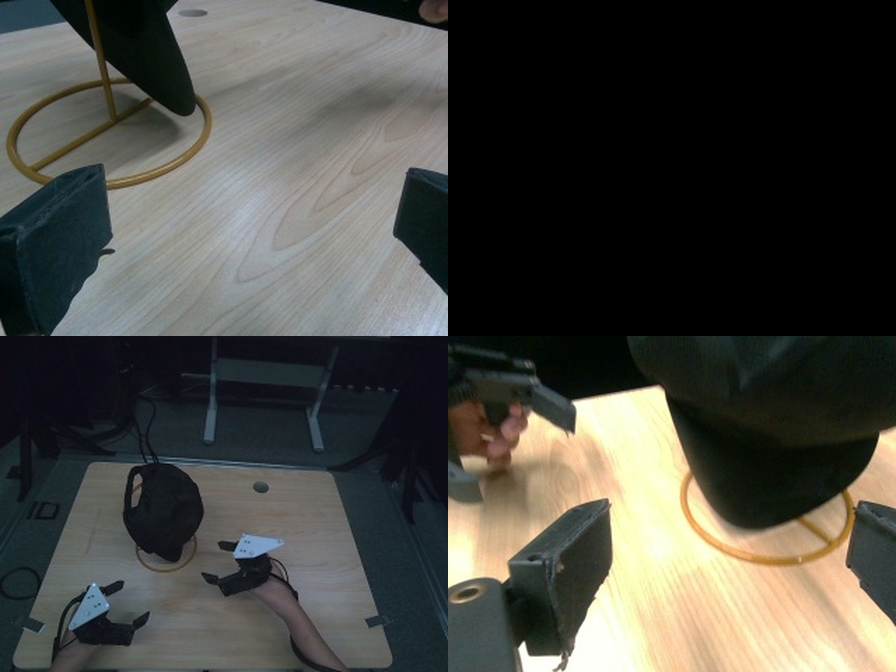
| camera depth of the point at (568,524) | 8.3 cm. |
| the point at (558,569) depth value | 6.9 cm. |
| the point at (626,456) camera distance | 34.4 cm. |
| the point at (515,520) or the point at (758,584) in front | The point at (758,584). |
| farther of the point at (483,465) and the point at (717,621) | The point at (483,465). |
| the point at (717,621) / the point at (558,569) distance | 15.8 cm. |
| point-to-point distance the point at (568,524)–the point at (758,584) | 17.2 cm. |
